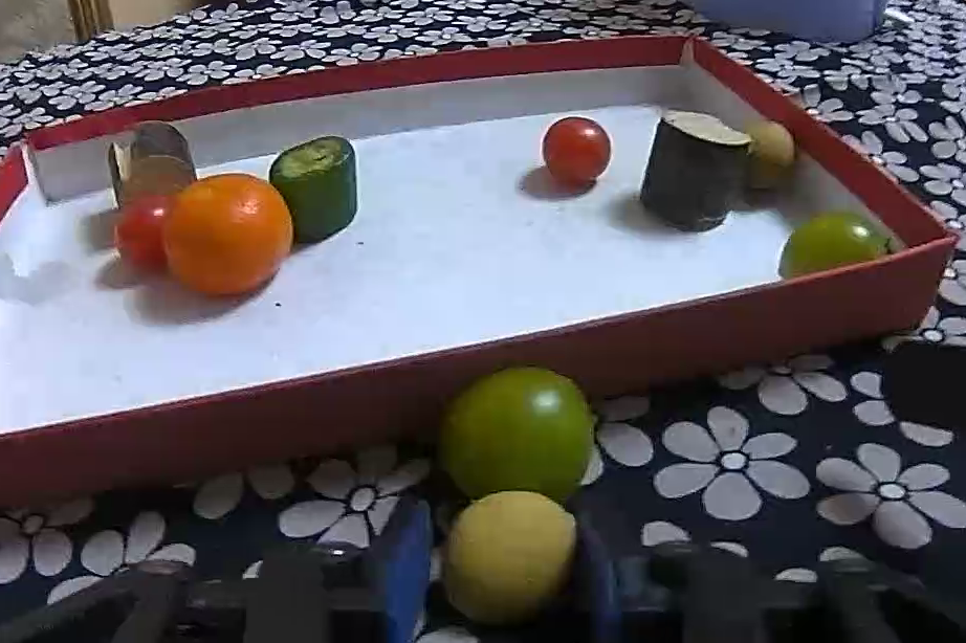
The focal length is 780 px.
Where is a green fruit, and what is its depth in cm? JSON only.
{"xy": [517, 429], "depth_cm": 16.5}
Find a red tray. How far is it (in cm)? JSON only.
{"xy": [39, 372], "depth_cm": 22.1}
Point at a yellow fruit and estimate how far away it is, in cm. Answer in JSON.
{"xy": [510, 542], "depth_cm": 13.8}
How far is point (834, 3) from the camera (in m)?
0.483
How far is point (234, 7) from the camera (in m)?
0.589
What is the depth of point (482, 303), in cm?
24.3
